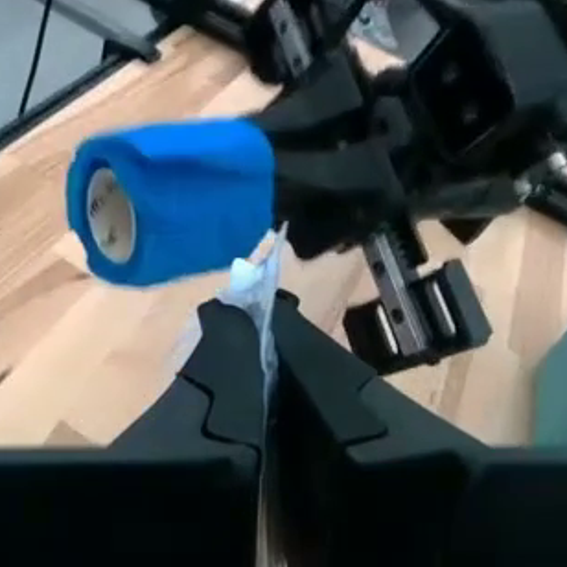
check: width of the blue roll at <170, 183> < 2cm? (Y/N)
N.
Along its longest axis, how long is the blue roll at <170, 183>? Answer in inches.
Around 2.7in, longest side.
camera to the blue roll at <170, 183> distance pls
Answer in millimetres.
It's 176mm away.
